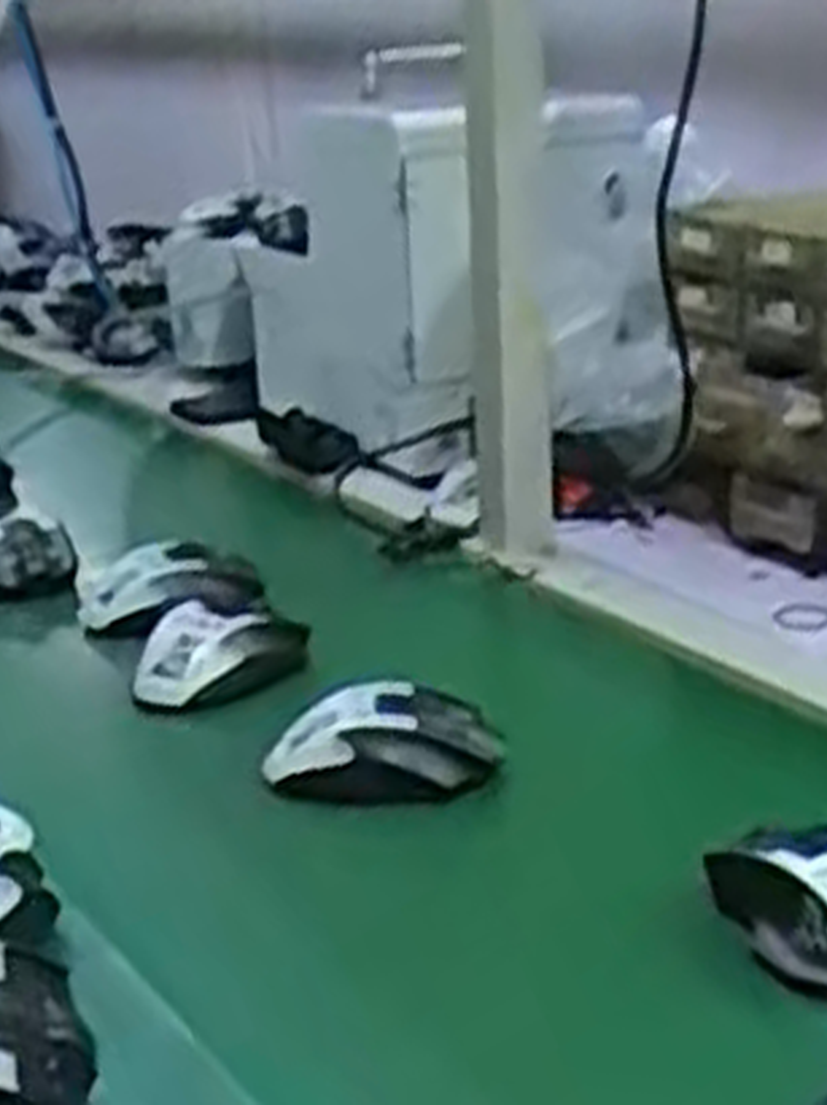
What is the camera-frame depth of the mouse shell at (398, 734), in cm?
90.8
